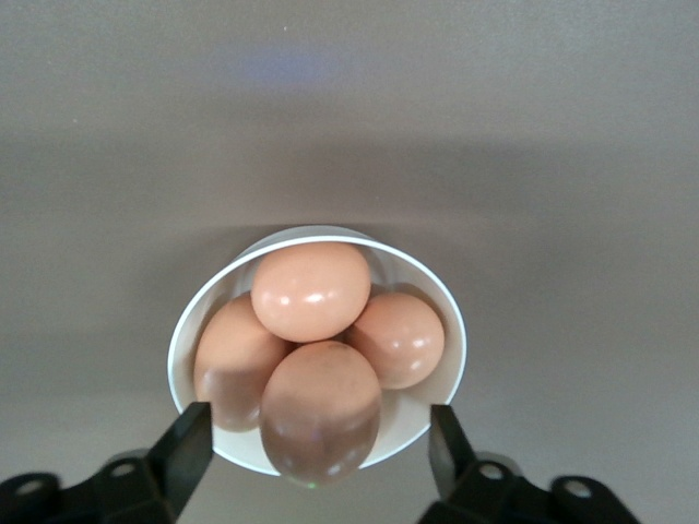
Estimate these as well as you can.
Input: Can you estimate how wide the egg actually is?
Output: 4.5 centimeters
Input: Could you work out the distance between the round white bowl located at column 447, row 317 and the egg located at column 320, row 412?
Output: 6.9 centimeters
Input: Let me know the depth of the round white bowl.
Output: 18.1 centimeters
